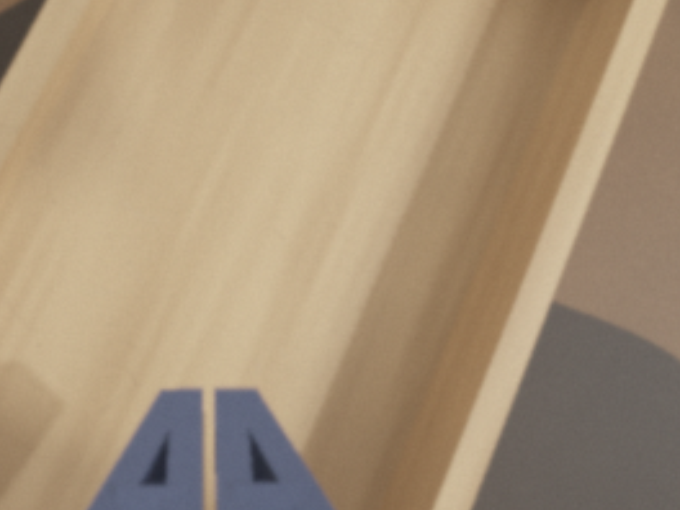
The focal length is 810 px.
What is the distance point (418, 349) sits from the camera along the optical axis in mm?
123

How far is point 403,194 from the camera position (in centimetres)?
12.4

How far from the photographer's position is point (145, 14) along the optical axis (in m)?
0.114

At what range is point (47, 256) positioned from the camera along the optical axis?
0.107 m

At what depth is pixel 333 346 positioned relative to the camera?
11.9cm

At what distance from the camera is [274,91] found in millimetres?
119

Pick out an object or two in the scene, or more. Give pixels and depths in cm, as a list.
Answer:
- tray (245, 197): 11.7 cm

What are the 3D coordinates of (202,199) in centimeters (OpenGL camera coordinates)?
(-2.0, 0.8, -11.5)

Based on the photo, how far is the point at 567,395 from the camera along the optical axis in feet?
0.436

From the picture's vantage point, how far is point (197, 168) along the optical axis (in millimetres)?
115
